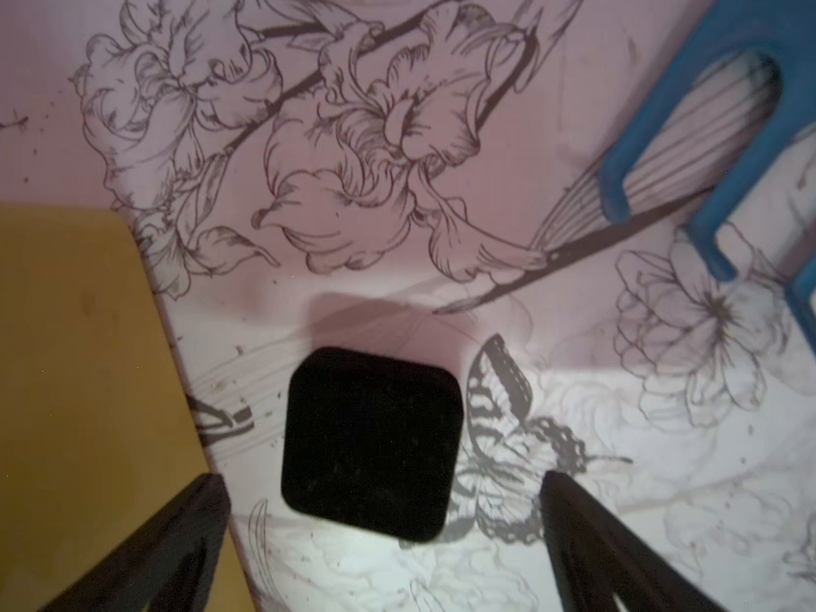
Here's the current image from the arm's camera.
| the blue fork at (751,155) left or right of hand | right |
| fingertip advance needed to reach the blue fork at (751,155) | 0.045 meters |
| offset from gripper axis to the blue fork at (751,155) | right 0.106 meters, up 0.077 meters |
